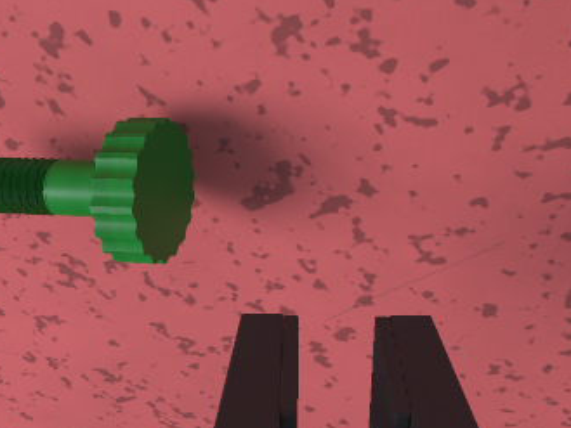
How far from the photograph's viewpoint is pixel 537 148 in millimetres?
122

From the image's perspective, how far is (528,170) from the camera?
0.13 meters

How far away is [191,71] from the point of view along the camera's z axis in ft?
0.42

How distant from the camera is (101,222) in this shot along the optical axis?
0.12 metres

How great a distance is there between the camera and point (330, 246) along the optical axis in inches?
6.05

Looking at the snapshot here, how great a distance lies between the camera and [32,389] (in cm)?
23.4

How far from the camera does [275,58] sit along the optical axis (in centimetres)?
12.0

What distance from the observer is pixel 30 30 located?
0.13 meters
